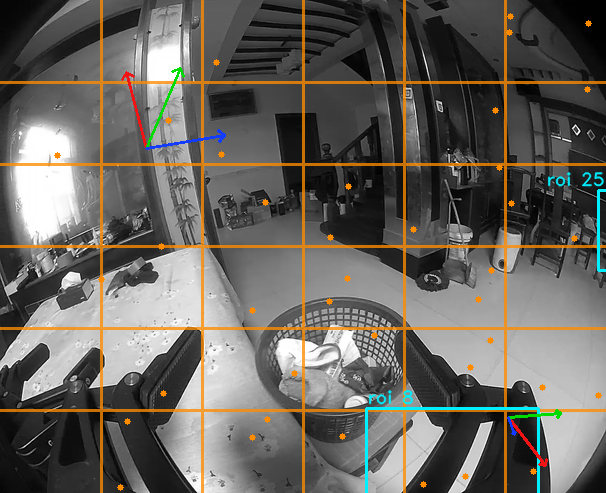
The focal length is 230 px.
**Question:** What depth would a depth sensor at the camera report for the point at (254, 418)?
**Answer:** 21.1 cm.

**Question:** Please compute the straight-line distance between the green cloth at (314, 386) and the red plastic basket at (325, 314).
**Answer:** 16.4 cm.

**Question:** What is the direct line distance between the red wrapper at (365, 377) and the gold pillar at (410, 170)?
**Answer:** 171.8 cm.

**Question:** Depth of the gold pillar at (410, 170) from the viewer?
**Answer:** 156.0 cm.

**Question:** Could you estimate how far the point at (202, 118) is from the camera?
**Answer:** 361.5 cm.

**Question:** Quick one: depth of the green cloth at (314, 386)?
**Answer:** 21.9 cm.

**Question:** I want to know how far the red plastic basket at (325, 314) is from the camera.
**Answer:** 37.5 cm.

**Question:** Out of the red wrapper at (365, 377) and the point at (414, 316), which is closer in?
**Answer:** The red wrapper at (365, 377).

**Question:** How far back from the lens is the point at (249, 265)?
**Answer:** 259.3 cm.

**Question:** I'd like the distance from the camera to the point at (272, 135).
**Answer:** 433.6 cm.

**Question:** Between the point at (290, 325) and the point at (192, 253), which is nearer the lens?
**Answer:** The point at (290, 325).

